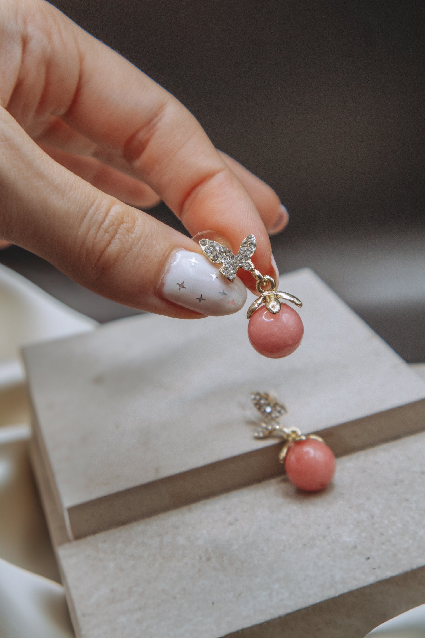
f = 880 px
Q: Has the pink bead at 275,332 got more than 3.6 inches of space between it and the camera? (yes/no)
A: Yes
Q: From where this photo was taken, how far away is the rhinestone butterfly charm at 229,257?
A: Around 7.3 inches
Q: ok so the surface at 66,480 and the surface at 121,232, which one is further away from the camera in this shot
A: The surface at 66,480
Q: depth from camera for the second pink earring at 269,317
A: Around 7.3 inches
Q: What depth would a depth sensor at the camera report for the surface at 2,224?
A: Around 6.9 inches
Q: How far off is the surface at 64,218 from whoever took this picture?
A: Around 6.9 inches
